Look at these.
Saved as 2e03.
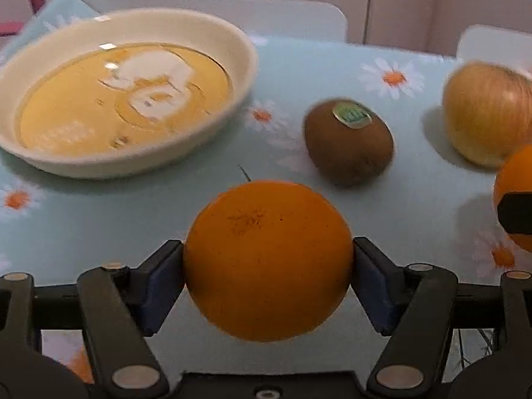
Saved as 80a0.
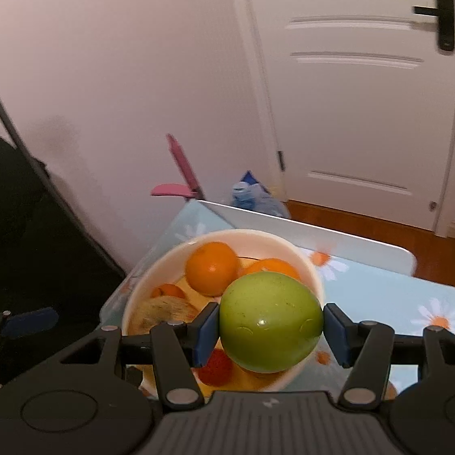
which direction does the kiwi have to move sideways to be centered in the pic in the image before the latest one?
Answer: Left
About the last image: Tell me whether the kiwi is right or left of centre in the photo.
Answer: Left
